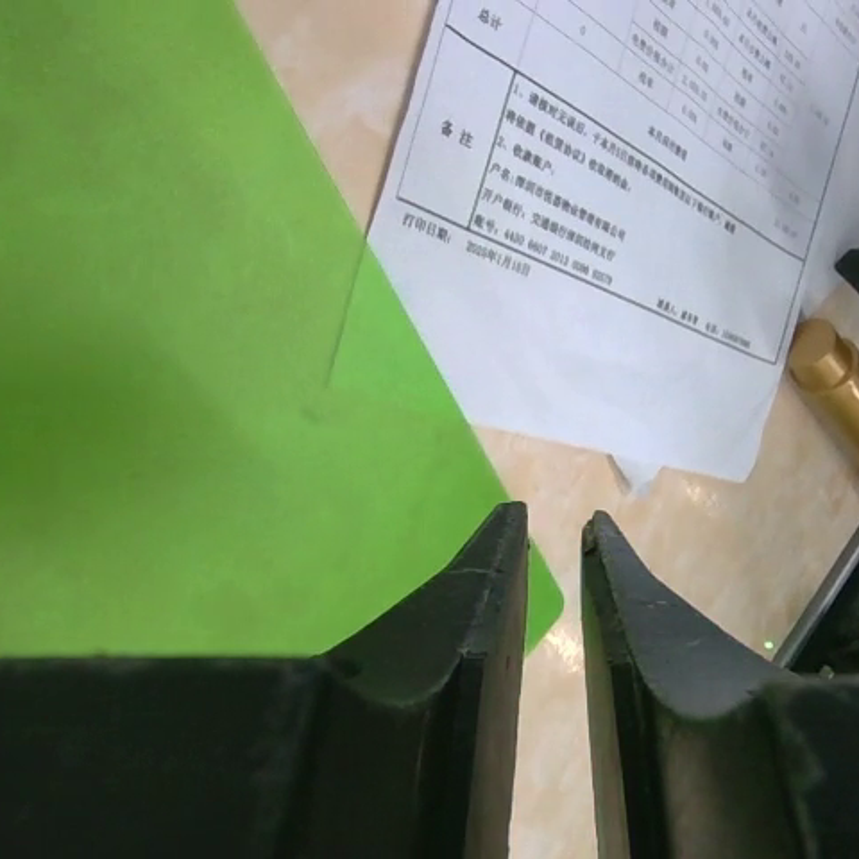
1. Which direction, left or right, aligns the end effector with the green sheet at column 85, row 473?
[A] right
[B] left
B
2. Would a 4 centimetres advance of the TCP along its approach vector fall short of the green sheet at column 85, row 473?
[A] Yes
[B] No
B
